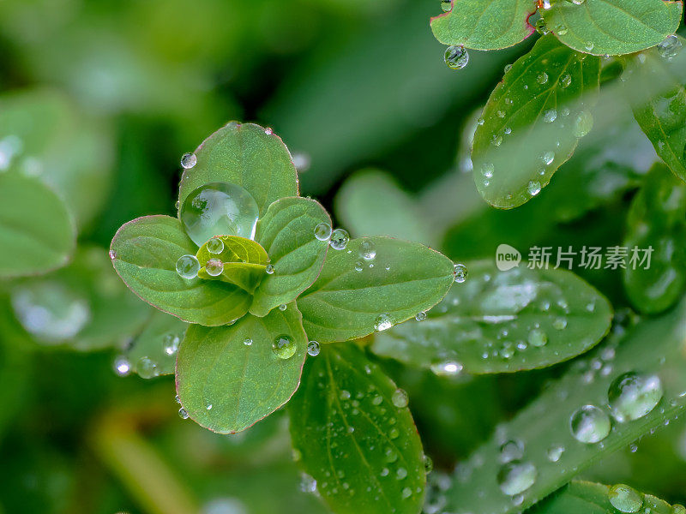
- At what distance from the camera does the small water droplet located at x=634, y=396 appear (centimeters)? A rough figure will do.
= 6
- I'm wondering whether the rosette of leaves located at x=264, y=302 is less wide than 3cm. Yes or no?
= yes
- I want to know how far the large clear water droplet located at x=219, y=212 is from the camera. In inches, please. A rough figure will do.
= 2
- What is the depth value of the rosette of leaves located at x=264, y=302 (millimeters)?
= 55
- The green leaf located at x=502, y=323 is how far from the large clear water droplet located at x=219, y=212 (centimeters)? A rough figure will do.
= 2
